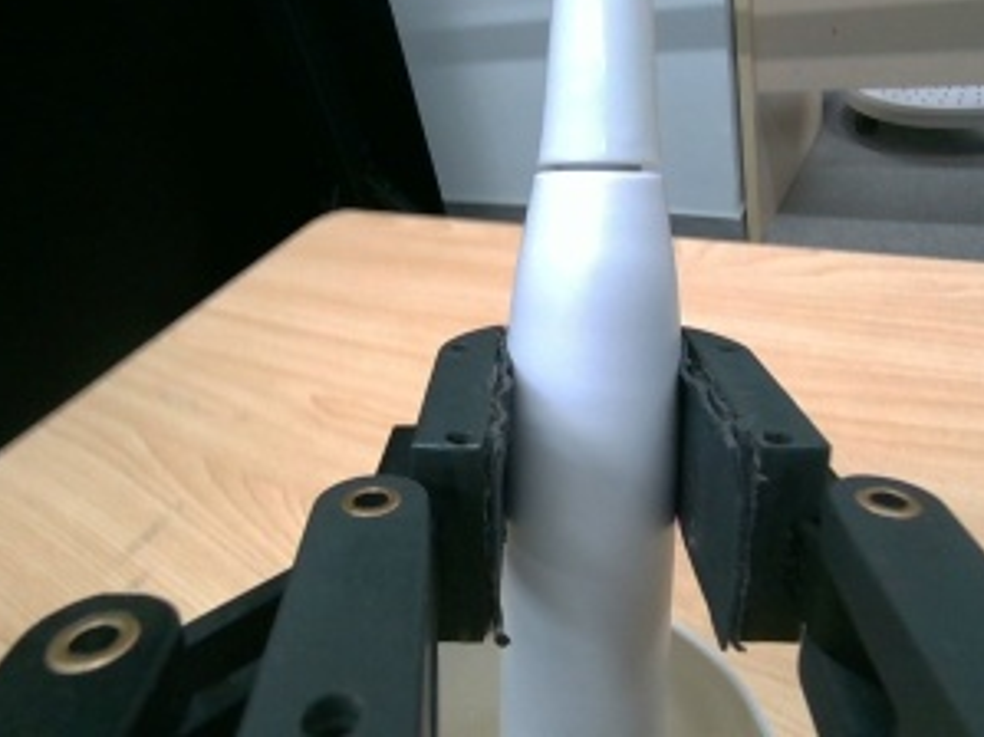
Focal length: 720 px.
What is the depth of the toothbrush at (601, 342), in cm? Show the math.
Actual span ≈ 2.2 cm
Edges: (510, 340), (678, 344)
Span in the image = sqrt((678 - 510)^2 + (344 - 340)^2) = 168 px
Distance = focal length * actual span / span in the image = 720 * 2.2 / 168 = 9.4 cm
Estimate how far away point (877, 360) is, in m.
0.305
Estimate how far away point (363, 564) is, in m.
0.060
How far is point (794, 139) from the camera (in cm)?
160.4
